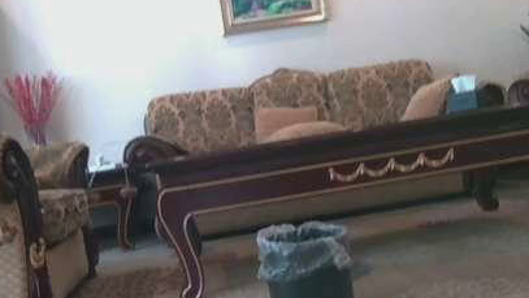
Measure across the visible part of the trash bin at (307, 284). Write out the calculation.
Physical size ~ 20.2 cm
Edge pixels: (269, 289), (349, 280)
Size in pixels = sqrt((349 - 269)**2 + (289 - 280)**2) = 81 px
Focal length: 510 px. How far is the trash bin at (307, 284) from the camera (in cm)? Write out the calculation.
Distance from the camera = focal length * physical size / size in pixels = 510 * 20.2 / 81 = 127.2 cm
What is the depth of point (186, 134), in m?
3.570
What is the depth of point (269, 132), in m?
3.473
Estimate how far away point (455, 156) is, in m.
1.832
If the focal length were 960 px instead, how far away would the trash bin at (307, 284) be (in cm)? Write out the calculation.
Distance from the camera = focal length * physical size / size in pixels = 960 * 20.2 / 81 = 239.4 cm
